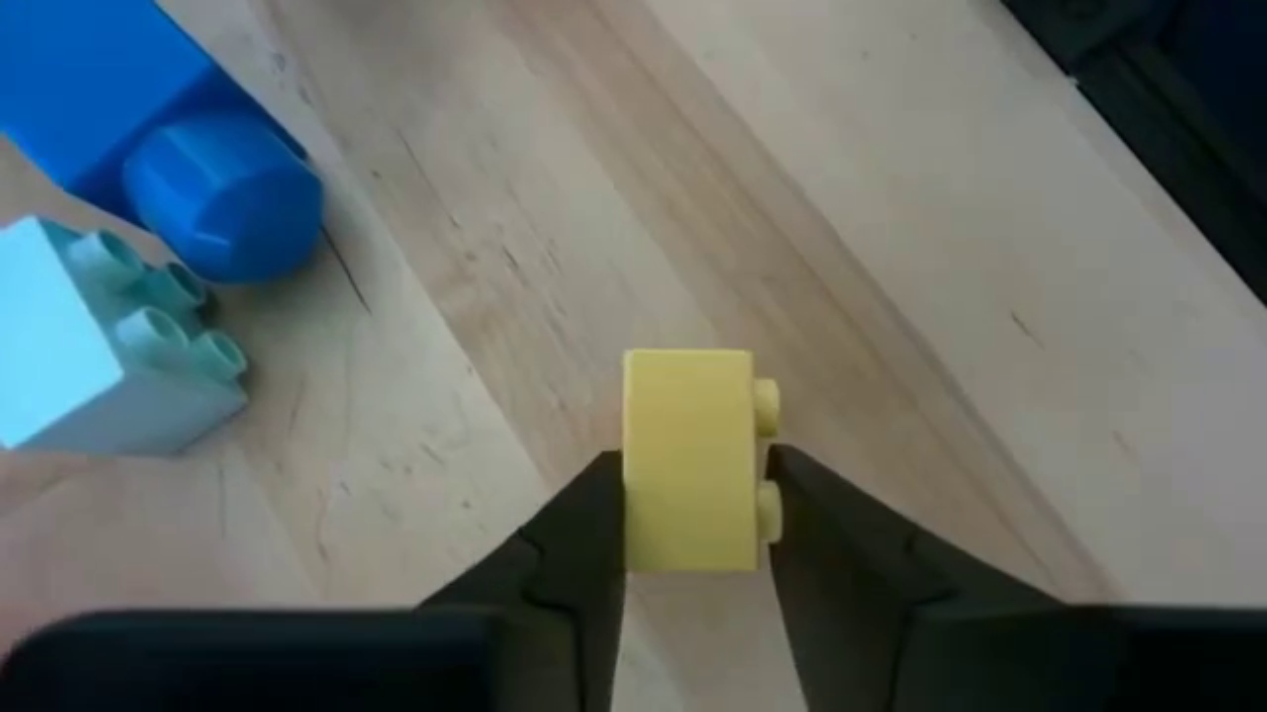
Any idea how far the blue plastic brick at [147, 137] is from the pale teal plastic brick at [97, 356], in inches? 1.4 inches
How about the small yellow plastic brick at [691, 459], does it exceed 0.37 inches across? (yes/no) yes
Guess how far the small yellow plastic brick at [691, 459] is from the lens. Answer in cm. 9.2 centimeters
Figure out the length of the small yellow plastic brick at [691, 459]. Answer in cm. 3.1 centimeters
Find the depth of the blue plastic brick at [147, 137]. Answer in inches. 4.0 inches
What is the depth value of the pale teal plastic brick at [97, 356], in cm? 9.3 centimeters
